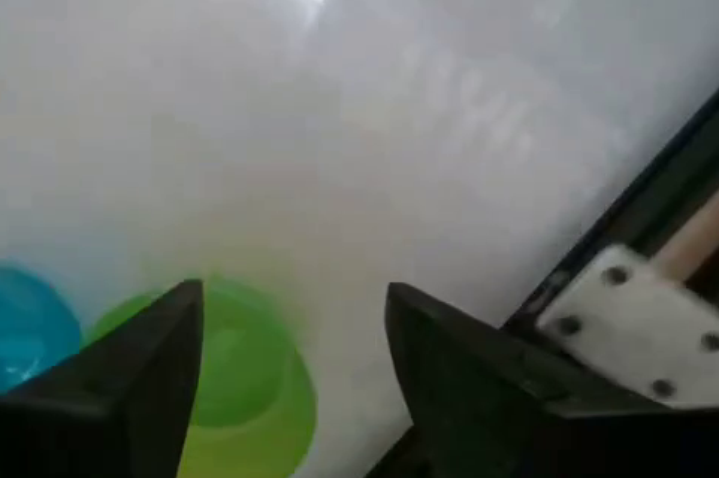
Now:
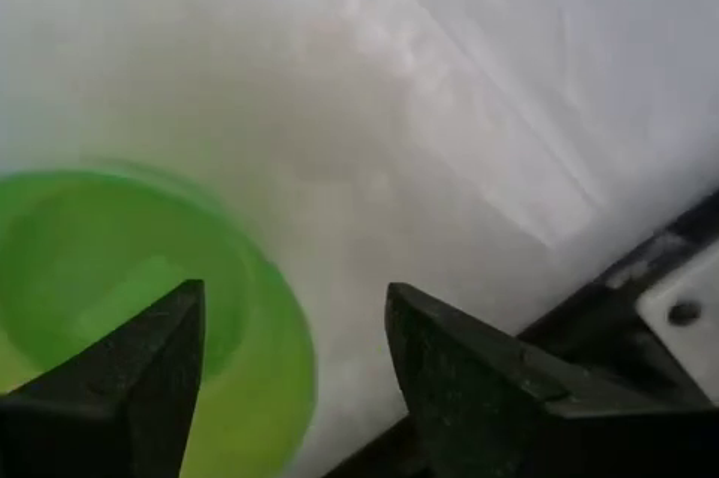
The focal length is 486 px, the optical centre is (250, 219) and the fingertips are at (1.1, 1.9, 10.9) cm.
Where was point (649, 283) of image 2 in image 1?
[543, 307]
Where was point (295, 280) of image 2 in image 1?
[315, 365]
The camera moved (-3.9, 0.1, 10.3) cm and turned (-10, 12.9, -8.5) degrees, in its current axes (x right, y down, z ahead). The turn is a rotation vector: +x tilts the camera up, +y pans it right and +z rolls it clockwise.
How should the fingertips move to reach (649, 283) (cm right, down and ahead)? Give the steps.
In image 1: (543, 307)
Lens distortion: small
With the camera's turn undone = (543, 307) rotated by (10, -12.9, 8.5) degrees = (398, 247)
Disparity in x = 398 - 649 = -251 px
Pixels from centre = 398 - 250 = 148 px
Depth = (focal length × move right - pixels from centre × move ahead) / disparity = (486 × (-3.9) - 148 × 10.3) / (-251) = (-1895.4 - 1524.4) / (-251) = -3419.8 / (-251) = 13.6 cm
Right of the camera = (x - centre x) × depth / focal length = (649 - 250) × 13.6 / 486 = 11.2 cm
Down from the camera = (y - centre y) × depth / focal length = (283 - 219) × 13.6 / 486 = 1.8 cm
From the fingertips = (right, down, depth) - fingertips = (11.2, 1.8, 13.6) - (1.1, 1.9, 10.9) = (10.1, -0.1, 2.7) cm
Is that point where the fingertips would close? no
